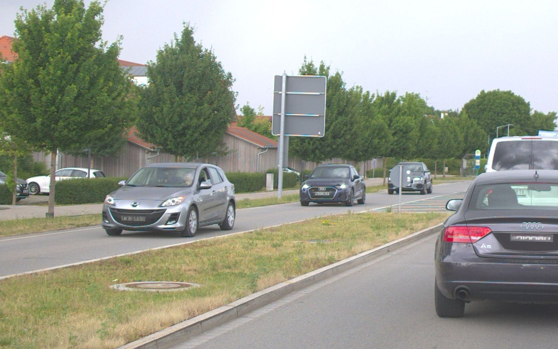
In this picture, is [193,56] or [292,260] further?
[193,56]

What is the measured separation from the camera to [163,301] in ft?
41.2

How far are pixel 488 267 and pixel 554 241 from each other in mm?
607

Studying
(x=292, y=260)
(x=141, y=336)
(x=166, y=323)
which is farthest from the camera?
(x=292, y=260)

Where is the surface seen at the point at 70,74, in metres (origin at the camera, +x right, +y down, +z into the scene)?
(-5.95, -2.84, 36.12)

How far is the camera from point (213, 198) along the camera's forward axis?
25334mm

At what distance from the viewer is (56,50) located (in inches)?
1445

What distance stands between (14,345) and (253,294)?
3914 mm

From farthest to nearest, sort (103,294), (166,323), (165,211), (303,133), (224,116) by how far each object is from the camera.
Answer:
1. (303,133)
2. (224,116)
3. (165,211)
4. (103,294)
5. (166,323)

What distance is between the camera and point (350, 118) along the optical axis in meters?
70.2

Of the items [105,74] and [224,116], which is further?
[224,116]

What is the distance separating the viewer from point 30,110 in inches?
1434

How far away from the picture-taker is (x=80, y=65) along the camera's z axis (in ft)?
121

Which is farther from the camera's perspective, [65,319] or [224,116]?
[224,116]

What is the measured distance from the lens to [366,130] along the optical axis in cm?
7095

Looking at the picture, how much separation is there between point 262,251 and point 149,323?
874 cm

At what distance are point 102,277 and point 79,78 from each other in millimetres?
21949

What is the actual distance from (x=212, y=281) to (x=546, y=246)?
538 centimetres

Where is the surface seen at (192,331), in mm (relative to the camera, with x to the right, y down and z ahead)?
(-707, 1273, 10371)

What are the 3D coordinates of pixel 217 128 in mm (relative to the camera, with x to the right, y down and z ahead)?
(-2381, -1756, 48988)

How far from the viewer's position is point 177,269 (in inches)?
643

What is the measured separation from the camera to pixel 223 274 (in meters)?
15.8

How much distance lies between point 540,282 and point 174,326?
3.09 meters
